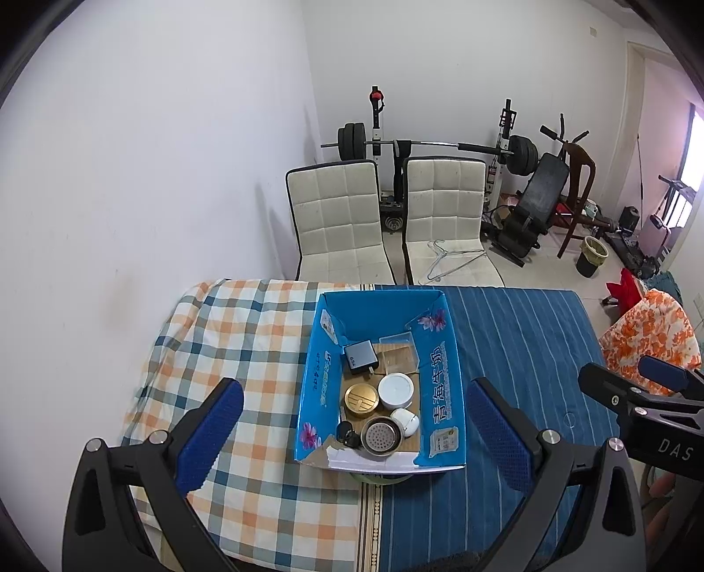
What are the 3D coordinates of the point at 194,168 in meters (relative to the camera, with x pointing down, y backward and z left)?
(-0.392, -0.638, 0.479)

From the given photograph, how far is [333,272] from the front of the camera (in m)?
1.187

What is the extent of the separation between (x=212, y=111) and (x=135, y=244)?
0.531m

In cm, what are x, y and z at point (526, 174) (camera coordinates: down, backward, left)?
(-93.6, -155.6, -128.7)

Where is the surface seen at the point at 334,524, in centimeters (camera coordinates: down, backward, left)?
(38.7, -34.5, 3.3)

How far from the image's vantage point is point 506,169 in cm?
188.6

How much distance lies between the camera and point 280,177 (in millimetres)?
1295

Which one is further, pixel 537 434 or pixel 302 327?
pixel 302 327

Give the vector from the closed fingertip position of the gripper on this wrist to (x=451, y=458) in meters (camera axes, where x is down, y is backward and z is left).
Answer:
(0.208, -0.209, -0.149)

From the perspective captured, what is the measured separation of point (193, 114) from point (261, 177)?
52.8 cm

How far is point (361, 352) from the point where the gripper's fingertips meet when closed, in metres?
0.406

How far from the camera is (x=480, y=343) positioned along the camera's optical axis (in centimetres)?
55.5

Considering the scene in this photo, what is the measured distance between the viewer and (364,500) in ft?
1.225

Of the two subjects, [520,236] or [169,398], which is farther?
[520,236]

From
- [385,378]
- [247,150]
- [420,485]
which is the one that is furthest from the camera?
[247,150]

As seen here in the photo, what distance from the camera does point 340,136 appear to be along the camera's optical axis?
1.580 metres

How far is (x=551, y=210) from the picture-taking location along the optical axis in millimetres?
1496

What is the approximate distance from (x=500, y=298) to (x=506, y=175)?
1955 millimetres

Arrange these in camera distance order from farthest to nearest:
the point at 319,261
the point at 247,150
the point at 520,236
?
1. the point at 520,236
2. the point at 319,261
3. the point at 247,150

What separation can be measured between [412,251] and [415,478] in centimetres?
100.7

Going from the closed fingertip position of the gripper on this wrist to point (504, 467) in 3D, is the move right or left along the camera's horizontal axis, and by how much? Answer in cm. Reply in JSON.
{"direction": "right", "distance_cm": 5.3}

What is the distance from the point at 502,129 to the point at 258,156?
66.95 inches

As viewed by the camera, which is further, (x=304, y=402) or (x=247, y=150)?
(x=247, y=150)

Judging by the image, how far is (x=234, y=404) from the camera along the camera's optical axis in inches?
3.81

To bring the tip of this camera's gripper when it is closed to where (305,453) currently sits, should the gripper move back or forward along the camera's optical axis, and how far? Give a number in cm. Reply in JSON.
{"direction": "forward", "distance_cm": 22.9}

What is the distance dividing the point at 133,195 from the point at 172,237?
0.183 metres

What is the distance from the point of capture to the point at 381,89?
1592 millimetres
